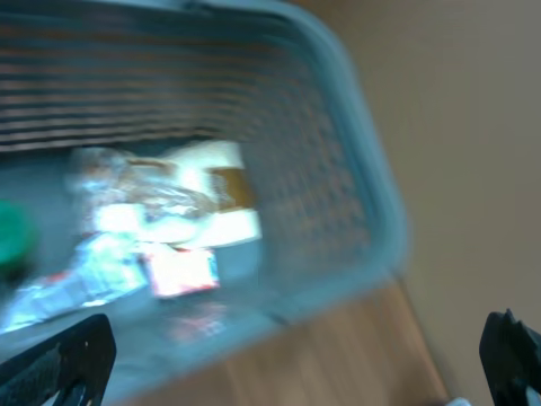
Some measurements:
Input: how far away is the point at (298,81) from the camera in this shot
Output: The z-distance from the camera to the point at (298,81) is 430mm.
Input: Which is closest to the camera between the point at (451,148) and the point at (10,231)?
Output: When the point at (451,148) and the point at (10,231) are compared by distance to the camera, the closer is the point at (10,231).
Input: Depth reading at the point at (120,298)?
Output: The range from the camera to the point at (120,298) is 445mm.
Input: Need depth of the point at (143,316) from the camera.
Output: The distance from the camera to the point at (143,316) comes out to 455mm.
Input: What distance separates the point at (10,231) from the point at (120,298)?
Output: The segment joining the point at (10,231) and the point at (120,298) has a length of 138mm.
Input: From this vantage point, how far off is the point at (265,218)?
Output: The picture puts the point at (265,218) at a depth of 546mm.
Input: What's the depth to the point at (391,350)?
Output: The range from the camera to the point at (391,350) is 653mm.
